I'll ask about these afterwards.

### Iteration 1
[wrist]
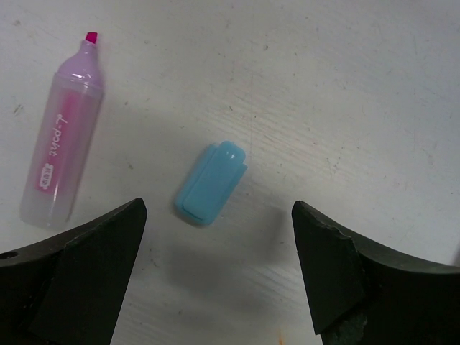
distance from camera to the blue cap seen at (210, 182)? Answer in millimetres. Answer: 142

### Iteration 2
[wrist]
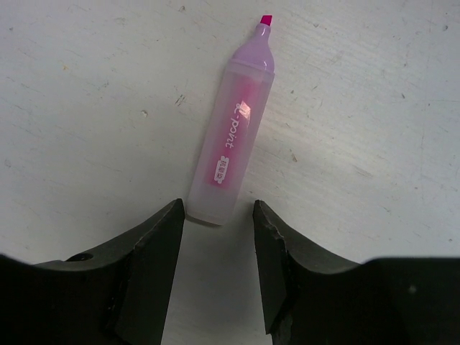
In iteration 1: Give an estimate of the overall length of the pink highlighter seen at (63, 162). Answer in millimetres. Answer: 106
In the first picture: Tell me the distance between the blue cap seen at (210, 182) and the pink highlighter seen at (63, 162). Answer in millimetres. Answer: 75
